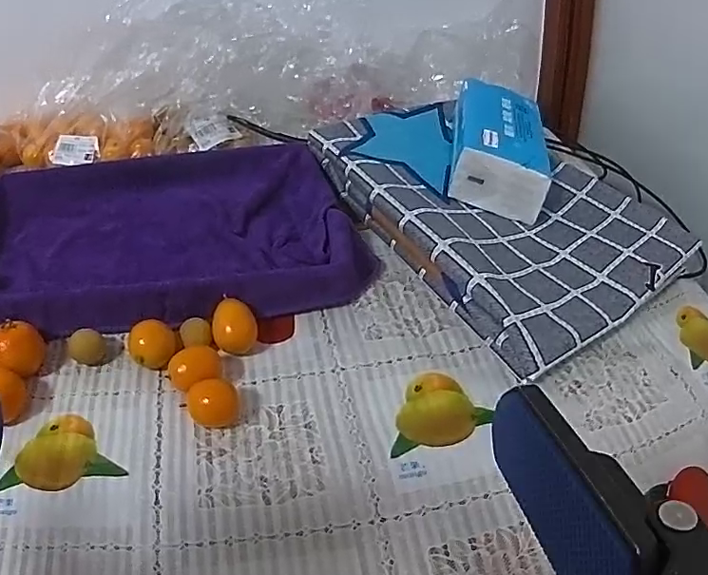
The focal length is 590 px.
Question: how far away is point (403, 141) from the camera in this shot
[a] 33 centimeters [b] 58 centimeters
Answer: b

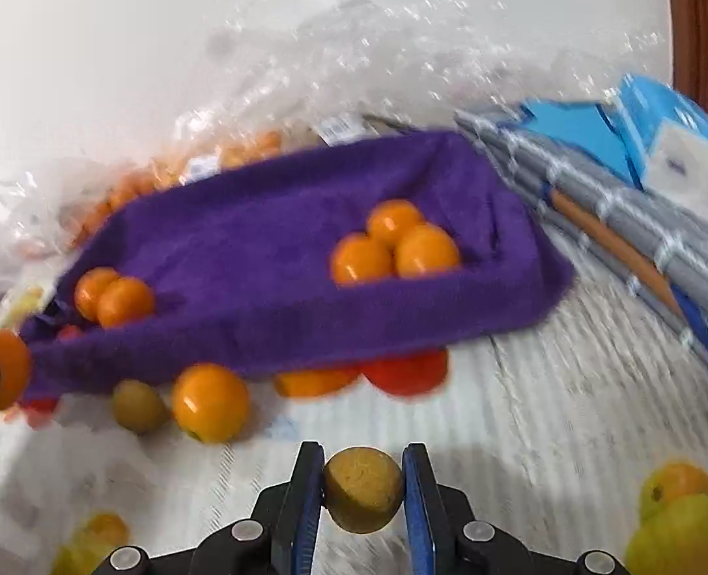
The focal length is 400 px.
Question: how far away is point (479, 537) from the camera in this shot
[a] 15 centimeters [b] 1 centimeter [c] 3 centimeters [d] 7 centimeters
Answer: d

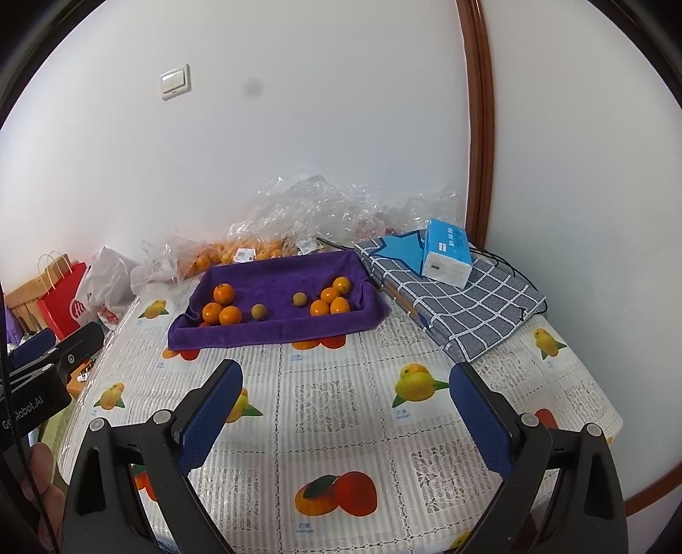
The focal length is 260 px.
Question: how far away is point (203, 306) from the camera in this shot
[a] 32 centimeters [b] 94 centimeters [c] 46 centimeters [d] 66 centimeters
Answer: c

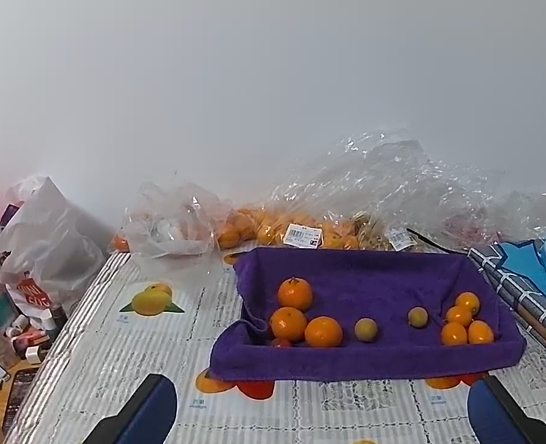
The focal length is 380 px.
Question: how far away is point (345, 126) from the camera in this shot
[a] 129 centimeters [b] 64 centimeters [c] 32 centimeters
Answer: b

